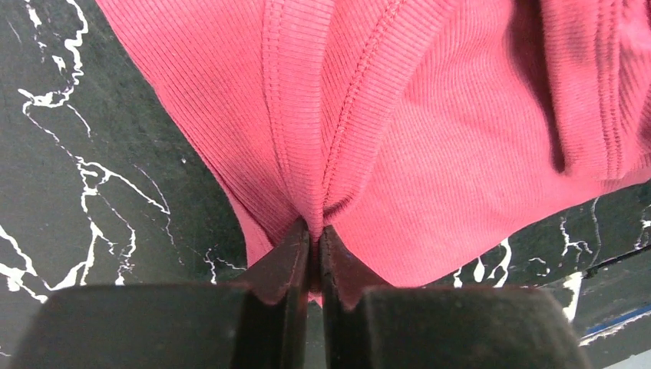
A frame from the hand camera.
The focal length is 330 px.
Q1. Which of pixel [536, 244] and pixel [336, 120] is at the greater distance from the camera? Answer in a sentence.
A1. The more distant is pixel [536, 244].

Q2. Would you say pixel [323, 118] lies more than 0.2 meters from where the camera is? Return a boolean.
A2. false

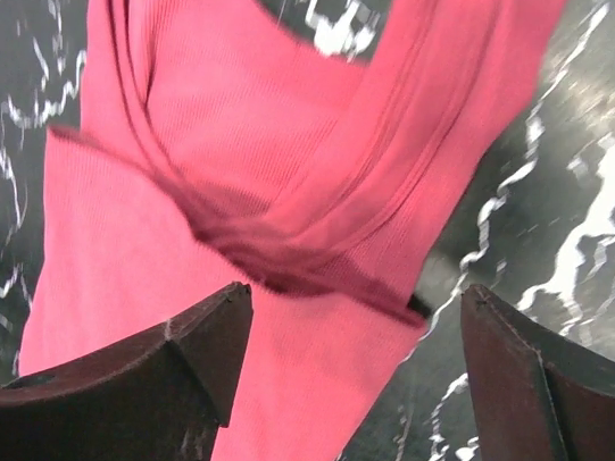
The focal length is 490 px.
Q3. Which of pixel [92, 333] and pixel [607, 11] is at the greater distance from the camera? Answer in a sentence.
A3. The more distant is pixel [92, 333].

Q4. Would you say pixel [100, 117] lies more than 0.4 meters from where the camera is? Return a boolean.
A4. false

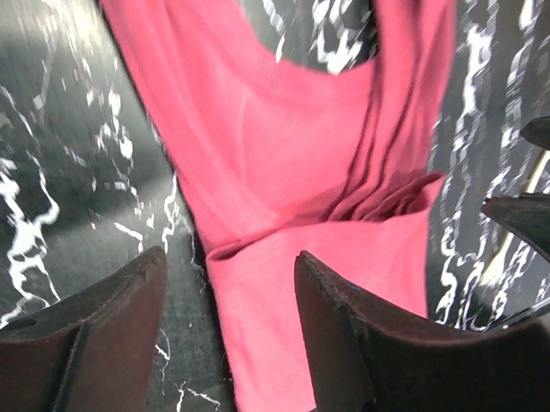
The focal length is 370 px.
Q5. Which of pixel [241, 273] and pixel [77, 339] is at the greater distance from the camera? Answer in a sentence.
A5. The more distant is pixel [241, 273].

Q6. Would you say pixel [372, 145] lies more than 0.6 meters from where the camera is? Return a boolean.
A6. false

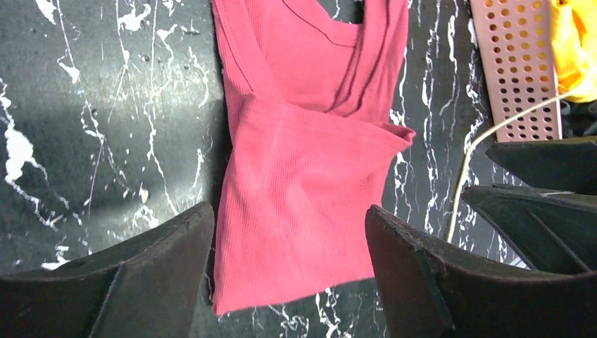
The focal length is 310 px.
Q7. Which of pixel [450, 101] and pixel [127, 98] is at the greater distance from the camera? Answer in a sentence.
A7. The more distant is pixel [450, 101].

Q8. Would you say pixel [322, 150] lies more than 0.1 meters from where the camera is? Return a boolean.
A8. true

